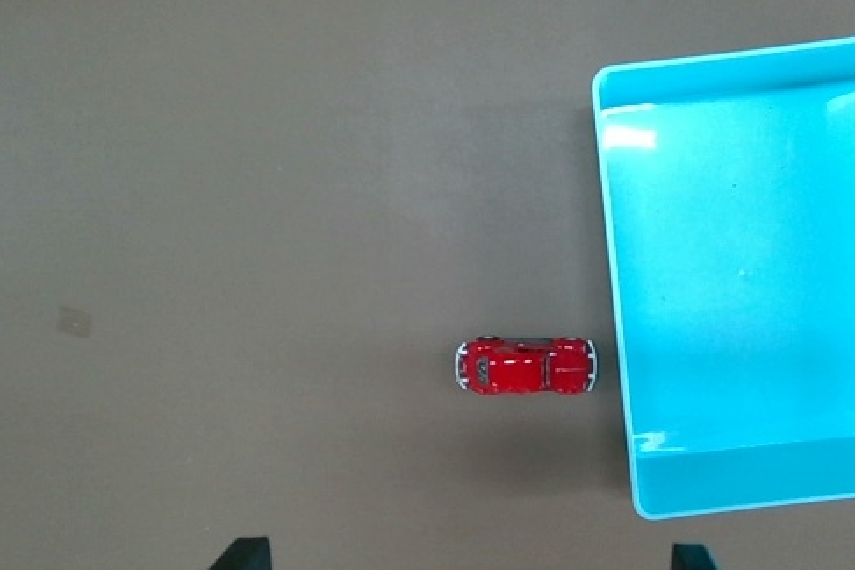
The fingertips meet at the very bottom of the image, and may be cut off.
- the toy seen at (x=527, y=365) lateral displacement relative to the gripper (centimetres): 1.8 right
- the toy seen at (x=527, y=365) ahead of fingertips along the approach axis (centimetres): 37.1
